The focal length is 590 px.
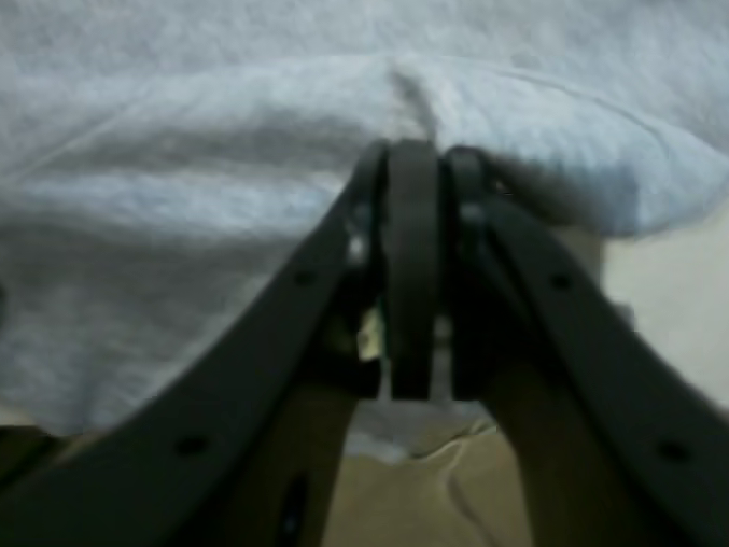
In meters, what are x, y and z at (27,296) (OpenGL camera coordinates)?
(-0.090, -0.006, -0.170)

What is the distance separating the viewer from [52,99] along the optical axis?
0.149m

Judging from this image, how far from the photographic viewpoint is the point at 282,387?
6.7 centimetres

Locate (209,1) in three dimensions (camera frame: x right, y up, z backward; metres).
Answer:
(-0.035, 0.063, -0.137)

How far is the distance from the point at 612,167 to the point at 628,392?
0.255 feet

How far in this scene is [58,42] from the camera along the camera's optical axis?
5.77 inches

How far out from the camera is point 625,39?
0.124 metres

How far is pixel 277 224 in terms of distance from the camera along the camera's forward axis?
143 millimetres

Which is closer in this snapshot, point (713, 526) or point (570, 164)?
point (713, 526)

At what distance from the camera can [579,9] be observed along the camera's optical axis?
124 millimetres

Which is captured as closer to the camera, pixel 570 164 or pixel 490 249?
pixel 490 249

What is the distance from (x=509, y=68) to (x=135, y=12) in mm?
89

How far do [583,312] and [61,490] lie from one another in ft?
0.192

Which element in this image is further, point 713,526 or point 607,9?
point 607,9

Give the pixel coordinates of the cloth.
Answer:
(278, 10)

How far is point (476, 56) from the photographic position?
5.16 inches

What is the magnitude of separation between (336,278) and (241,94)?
0.240ft

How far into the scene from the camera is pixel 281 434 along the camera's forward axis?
6.6 centimetres
